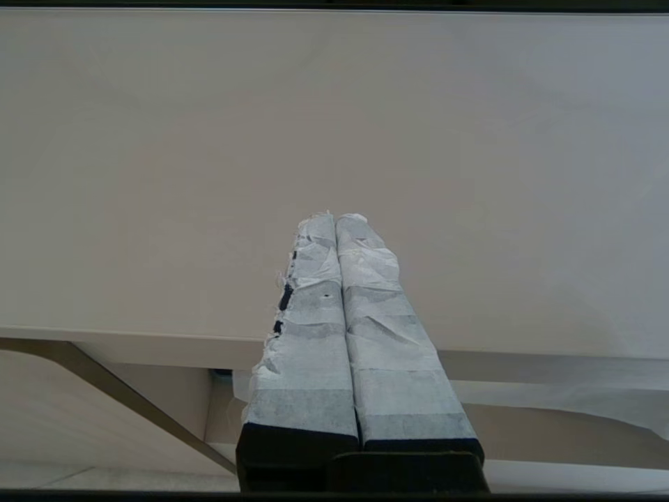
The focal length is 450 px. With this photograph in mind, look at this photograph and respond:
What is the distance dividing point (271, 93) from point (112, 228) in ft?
0.474

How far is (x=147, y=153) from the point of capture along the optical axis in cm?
28.2

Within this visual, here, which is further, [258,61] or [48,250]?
[258,61]

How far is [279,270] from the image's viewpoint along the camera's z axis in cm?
24.4

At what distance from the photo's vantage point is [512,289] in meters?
0.247

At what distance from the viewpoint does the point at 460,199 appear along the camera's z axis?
0.278 m

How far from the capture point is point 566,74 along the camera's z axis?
13.50 inches

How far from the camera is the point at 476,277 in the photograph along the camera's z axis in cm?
25.0

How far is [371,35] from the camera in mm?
357

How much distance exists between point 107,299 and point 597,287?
26.1 cm

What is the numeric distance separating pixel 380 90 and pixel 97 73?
8.18 inches

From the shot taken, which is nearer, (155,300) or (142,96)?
(155,300)

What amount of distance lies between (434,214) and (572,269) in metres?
0.079

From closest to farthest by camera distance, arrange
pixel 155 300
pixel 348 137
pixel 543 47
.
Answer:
pixel 155 300
pixel 348 137
pixel 543 47

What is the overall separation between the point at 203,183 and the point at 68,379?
0.140 m

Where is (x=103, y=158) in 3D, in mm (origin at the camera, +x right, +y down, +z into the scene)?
(-148, -59, 277)

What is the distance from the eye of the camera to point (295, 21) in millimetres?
362

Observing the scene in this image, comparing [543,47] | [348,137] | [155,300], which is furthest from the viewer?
[543,47]

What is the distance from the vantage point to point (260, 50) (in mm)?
341

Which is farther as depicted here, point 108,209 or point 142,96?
point 142,96

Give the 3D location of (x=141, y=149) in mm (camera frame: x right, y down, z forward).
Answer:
(-126, -66, 283)

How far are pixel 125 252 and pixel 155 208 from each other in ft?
0.108

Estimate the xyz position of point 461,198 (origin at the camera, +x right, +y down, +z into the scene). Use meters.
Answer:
(0.075, -0.031, 0.278)
